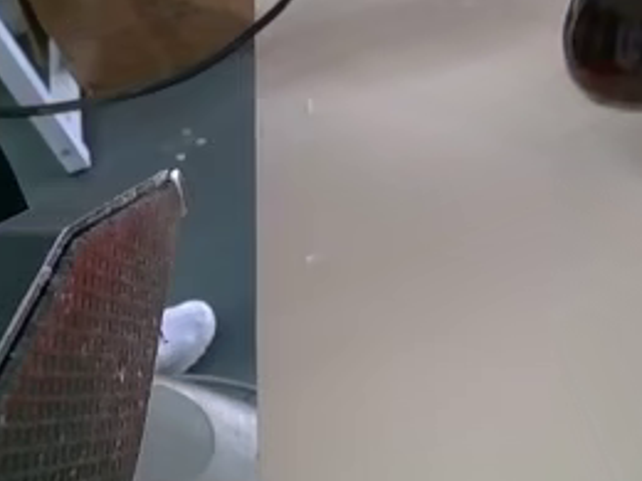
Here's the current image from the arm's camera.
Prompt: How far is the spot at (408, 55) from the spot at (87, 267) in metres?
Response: approx 0.406 metres

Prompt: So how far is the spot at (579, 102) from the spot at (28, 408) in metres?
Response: My estimate is 0.380 metres.

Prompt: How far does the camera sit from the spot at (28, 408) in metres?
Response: Looks like 0.069 metres.

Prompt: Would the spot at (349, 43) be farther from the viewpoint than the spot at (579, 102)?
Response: Yep

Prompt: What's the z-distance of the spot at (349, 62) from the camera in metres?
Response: It's roughly 0.477 metres from the lens.

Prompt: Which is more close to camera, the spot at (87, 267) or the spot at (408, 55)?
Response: The spot at (87, 267) is the nearer one.

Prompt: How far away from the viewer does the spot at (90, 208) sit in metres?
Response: About 0.085 metres.

